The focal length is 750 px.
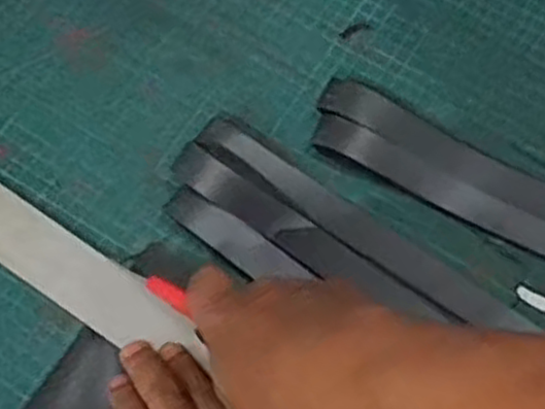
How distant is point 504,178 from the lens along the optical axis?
0.473 meters

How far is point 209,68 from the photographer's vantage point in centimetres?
52.0

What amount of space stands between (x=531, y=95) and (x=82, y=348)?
12.96 inches

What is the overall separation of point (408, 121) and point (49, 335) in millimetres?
256

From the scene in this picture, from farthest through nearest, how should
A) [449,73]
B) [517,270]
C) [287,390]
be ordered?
[449,73], [517,270], [287,390]

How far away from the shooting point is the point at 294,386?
309 millimetres

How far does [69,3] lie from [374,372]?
0.378 m

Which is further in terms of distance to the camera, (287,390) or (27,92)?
(27,92)

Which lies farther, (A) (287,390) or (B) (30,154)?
(B) (30,154)

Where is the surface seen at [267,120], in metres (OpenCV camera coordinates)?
(-0.003, -0.056, 0.505)

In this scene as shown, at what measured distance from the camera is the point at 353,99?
0.474m

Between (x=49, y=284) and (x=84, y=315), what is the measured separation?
0.095 feet

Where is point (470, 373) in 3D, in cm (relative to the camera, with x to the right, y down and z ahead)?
(6.9, 5.9, 25.8)

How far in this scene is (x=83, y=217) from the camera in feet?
1.615

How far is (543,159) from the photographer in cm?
47.9

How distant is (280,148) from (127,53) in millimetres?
129

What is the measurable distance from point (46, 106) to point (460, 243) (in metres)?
0.287

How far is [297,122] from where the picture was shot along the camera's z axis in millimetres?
502

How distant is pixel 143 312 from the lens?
46.2 centimetres

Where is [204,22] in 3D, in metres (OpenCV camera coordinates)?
(-0.046, -0.127, 0.529)

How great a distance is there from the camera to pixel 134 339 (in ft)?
1.511

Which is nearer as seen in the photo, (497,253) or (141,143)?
(497,253)

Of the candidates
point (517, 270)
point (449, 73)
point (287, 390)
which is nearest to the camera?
point (287, 390)
